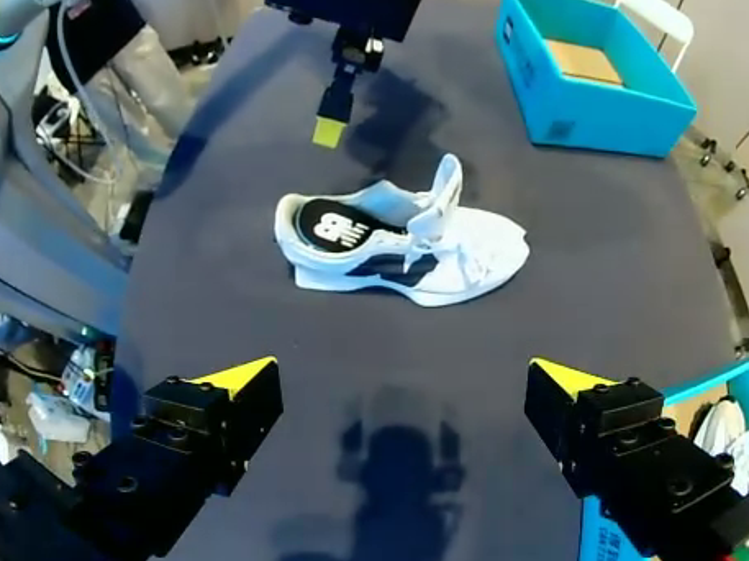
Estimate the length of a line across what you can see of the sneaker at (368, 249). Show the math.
Real span ≈ 26.3 cm
Edge pixels: (292, 269), (502, 216)
Span in pixels = √((502 − 292)² + (269 − 216)²) = 217 px
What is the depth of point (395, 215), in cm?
37.7
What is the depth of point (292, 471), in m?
0.31
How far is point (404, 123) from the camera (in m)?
0.54
